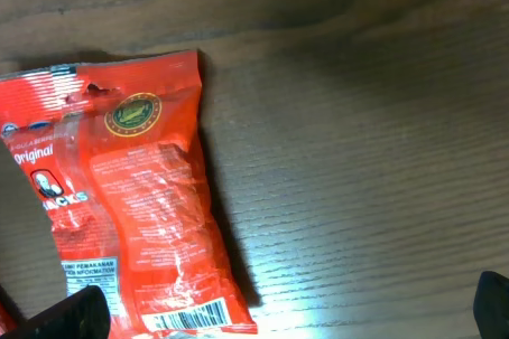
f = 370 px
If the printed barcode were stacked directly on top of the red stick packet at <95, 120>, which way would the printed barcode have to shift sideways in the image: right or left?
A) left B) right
A) left
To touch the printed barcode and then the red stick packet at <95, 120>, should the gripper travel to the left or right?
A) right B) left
B) left
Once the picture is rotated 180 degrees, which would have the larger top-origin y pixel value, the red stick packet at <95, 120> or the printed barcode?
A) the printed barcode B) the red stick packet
B) the red stick packet
